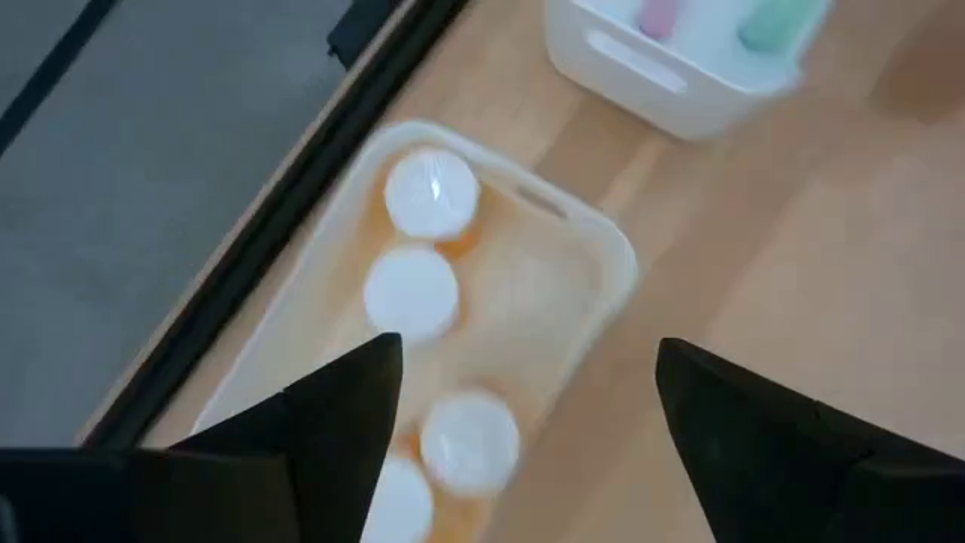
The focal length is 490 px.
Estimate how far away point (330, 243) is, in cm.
22.0
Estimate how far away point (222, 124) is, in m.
0.940
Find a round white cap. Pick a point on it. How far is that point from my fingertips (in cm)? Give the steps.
Where the fingertips would meet: at (532, 361), depth ≈ 11.0 cm
Round white cap: at (410, 293), depth ≈ 22.2 cm
Forward = object depth - fingertip depth = 22.2 - 11.0 = 11.2 cm
Right of the fingertips ≈ -4.5 cm
Down from the fingertips ≈ -1.1 cm
Distance = √(forward² + right² + down²) = √(11.2² + (-4.5)² + (-1.1)²) = 12.1 cm
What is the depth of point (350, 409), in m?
0.078
